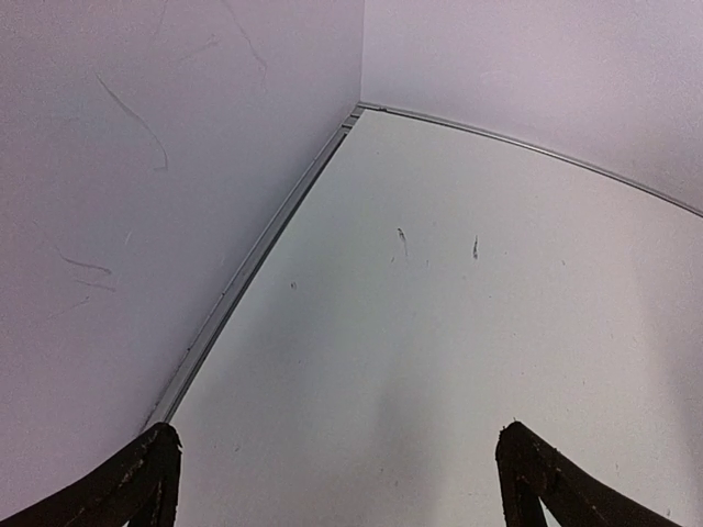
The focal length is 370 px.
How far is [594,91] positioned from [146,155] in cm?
47.7

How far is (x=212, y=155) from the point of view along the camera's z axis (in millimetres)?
241

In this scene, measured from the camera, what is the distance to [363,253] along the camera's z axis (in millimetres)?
299

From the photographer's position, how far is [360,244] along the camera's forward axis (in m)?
0.305

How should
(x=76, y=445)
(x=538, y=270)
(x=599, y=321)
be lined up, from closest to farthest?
(x=76, y=445)
(x=599, y=321)
(x=538, y=270)

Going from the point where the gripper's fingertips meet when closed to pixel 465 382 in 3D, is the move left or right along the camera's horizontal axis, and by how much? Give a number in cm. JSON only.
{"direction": "right", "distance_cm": 7.9}

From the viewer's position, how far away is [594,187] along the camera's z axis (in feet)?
1.208

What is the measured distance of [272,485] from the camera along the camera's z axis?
0.601ft

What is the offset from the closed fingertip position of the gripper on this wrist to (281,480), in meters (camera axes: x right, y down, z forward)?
(-0.035, 0.076, 0.092)

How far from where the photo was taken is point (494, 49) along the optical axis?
0.379 m

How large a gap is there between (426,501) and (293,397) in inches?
4.02

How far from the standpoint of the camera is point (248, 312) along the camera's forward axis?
262 millimetres

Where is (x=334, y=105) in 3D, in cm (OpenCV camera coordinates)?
(-0.9, -17.8, 41.7)

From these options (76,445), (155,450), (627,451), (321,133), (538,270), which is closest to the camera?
(155,450)

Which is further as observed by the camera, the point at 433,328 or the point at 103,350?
the point at 433,328

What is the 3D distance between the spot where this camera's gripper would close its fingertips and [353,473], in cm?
12.0

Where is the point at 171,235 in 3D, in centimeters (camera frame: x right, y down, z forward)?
(-10.6, -1.3, 21.6)

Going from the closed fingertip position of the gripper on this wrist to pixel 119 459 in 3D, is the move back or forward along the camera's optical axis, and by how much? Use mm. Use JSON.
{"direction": "back", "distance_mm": 26}

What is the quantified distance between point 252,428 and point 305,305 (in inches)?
3.75

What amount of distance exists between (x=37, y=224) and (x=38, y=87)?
5.8 cm

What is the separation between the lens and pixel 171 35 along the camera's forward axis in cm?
16.6

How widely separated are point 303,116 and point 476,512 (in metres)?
0.360

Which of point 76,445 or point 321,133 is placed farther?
point 321,133

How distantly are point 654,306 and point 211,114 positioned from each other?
0.397 meters

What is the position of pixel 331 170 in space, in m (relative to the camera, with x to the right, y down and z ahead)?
(-0.011, -0.088, 0.375)

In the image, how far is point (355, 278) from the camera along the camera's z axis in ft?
0.924

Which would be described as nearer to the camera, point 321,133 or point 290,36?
point 290,36
